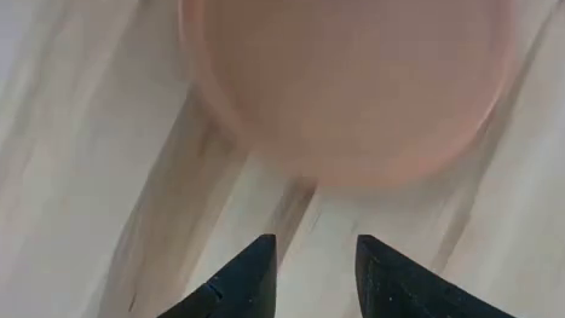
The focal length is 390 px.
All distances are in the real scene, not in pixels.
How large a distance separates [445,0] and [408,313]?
0.227 meters

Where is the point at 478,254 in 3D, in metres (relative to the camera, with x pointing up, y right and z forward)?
(-0.062, 0.127, 0.247)

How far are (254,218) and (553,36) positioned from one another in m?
0.226

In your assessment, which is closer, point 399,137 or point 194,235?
point 194,235

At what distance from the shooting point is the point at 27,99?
20.2 cm

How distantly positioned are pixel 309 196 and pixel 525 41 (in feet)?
0.566

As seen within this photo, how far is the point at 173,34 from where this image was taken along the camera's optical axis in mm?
215

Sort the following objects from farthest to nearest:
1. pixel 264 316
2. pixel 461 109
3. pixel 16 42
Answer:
pixel 461 109, pixel 16 42, pixel 264 316

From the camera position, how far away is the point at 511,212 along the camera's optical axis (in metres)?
0.251

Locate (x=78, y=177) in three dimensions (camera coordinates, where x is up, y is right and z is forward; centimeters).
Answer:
(-1.0, -10.8, 20.6)

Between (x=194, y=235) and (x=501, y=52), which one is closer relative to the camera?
(x=194, y=235)

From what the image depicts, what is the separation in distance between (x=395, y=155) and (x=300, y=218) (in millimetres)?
69

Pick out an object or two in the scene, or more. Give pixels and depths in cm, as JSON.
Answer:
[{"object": "plate", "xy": [350, 73], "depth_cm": 23.2}]

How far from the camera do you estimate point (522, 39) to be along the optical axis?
252mm

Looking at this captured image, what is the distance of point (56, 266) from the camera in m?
0.204

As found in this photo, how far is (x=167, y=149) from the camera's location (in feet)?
0.702

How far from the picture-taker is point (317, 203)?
0.229 m

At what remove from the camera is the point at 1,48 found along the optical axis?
20.0cm
